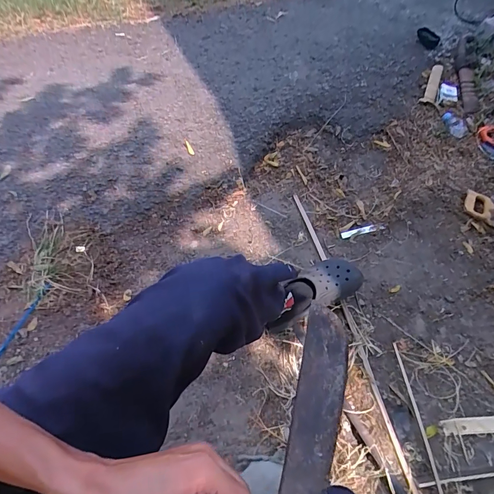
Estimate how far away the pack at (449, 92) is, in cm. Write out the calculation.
Edge pixels: (445, 82), (445, 101)
Real span ≈ 7.8 cm
Span in the image = 101 - 82 = 19 px
Focal length ≈ 350 px
Distance = focal length · real span / span in the image = 350 · 7.8 / 19 = 143.7 cm
